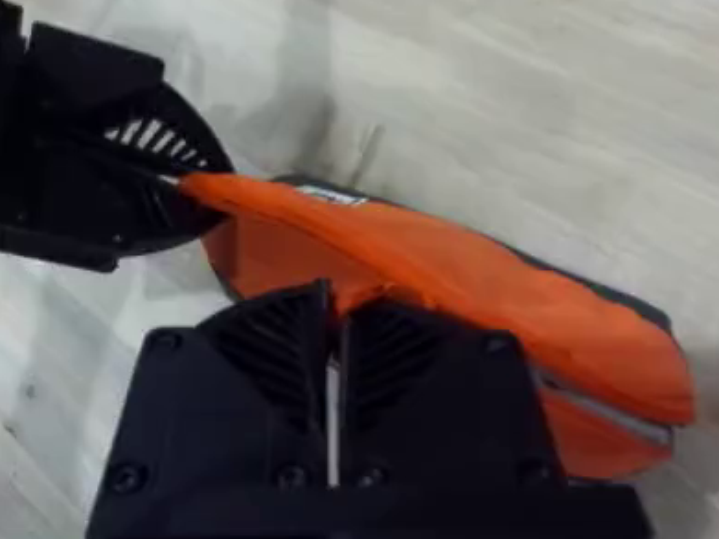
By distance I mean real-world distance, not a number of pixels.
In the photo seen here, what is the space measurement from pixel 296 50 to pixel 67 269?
7.74 inches

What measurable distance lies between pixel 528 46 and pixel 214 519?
0.301 metres

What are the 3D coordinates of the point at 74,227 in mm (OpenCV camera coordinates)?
(-105, -16, 241)

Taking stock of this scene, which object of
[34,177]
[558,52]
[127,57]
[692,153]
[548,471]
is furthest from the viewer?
[558,52]

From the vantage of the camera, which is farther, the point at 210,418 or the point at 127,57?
the point at 127,57

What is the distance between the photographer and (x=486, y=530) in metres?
0.098

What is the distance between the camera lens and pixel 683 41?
1.031 ft

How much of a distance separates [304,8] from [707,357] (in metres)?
0.278

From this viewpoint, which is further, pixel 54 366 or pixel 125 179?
pixel 54 366

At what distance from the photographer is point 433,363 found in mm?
141

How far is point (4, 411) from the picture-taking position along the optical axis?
0.411 m

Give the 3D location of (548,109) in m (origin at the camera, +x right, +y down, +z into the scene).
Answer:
(0.092, -0.078, 0.330)

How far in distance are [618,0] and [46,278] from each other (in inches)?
14.28

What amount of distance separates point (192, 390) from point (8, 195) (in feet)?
0.478

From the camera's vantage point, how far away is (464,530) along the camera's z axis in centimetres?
9.8

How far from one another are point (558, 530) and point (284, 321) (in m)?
0.077

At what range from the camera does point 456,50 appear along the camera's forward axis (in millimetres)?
351

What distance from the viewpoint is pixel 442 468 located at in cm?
11.6

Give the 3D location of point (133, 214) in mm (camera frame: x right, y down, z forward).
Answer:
(-87, -21, 254)

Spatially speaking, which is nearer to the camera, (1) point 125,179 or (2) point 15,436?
(1) point 125,179

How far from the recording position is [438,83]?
13.83 inches

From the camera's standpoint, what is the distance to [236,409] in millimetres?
127

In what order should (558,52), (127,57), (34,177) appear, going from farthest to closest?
(558,52) > (127,57) > (34,177)
